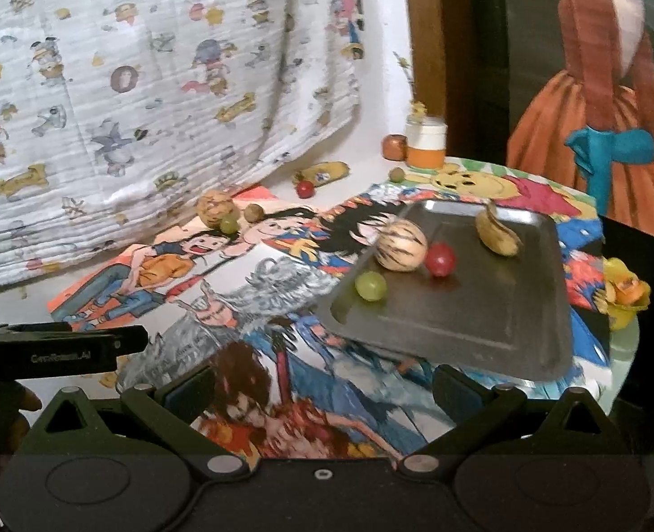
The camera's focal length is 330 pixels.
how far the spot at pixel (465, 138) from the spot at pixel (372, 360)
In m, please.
0.737 m
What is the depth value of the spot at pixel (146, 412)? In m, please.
0.065 m
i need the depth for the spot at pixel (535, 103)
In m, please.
0.652 m
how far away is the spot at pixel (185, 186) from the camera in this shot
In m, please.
0.424 m
